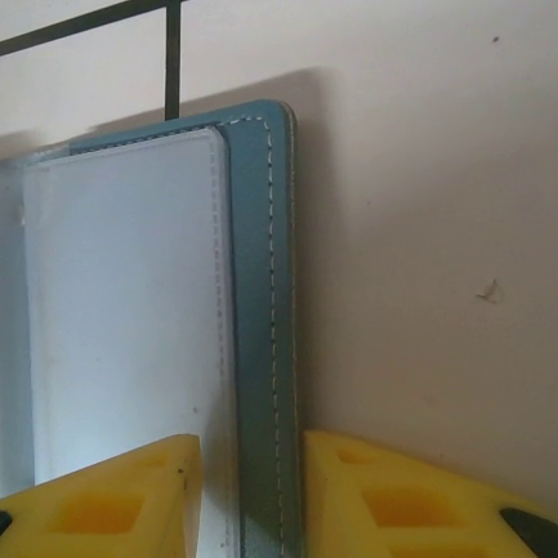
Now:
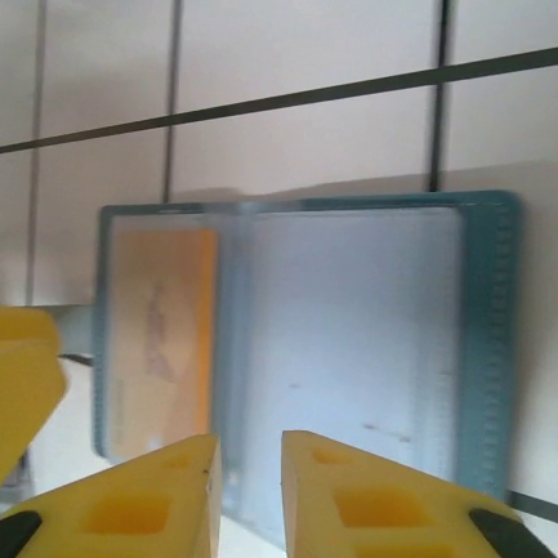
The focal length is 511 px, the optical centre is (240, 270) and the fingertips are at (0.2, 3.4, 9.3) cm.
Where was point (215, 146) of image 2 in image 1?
out of view
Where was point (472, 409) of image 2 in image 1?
[251, 376]
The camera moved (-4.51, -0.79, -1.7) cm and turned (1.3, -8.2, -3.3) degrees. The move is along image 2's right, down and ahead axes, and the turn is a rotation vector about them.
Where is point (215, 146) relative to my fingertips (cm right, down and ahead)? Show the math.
Match in image 1: out of view, so can't triangulate
Estimated depth: about 17.5 cm
Right of the camera = (x - centre x) * depth / focal length = (215 - 240) * 17.5 / 511 = -0.9 cm
Down from the camera = (y - centre y) * depth / focal length = (146 - 270) * 17.5 / 511 = -4.2 cm
Offset = (right, down, depth) - fingertips = (-0.9, -4.2, 17.5) - (0.2, 3.4, 9.3) = (-1.1, -7.6, 8.2) cm
Between the fingers? no
